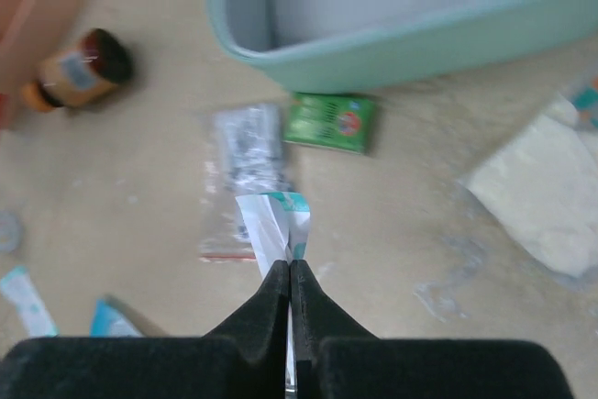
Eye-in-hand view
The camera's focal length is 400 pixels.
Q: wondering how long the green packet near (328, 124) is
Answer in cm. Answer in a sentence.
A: The length of the green packet near (328, 124) is about 5.6 cm.
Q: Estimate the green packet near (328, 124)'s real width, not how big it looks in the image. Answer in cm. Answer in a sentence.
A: The real width of the green packet near (328, 124) is roughly 3.5 cm.
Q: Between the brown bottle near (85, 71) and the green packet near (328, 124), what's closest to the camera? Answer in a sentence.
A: Looking at the brown bottle near (85, 71) and the green packet near (328, 124), the camera sits closer to the green packet.
